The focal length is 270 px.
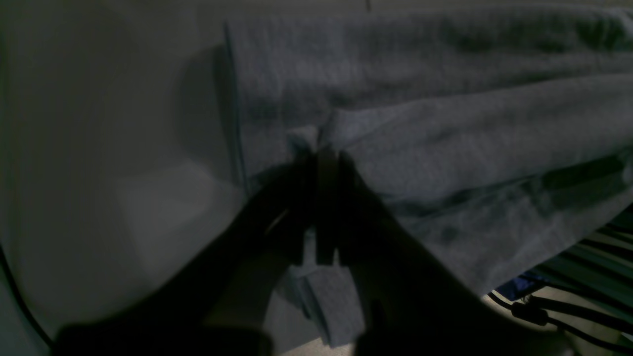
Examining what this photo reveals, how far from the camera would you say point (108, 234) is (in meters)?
0.137

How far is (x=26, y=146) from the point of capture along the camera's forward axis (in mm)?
121

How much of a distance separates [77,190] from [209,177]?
6.1cm

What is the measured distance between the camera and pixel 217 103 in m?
0.141

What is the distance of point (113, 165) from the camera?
0.133m

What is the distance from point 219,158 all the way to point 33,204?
0.286 ft

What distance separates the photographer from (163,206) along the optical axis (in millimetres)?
144

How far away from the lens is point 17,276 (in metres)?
0.128

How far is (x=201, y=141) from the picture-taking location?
143 millimetres

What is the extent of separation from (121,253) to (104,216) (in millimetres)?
22

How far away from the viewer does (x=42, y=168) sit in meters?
0.124

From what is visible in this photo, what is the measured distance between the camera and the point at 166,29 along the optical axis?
0.131m

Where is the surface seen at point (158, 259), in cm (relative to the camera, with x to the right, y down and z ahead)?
(-9.0, 4.3, 14.7)

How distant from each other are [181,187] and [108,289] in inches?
2.63

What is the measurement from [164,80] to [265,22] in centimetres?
5.8

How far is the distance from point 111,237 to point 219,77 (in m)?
0.100

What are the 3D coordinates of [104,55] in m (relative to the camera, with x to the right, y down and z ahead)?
(-0.102, -0.059, 0.125)

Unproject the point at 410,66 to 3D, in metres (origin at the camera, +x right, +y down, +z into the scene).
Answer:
(0.052, -0.068, 0.158)
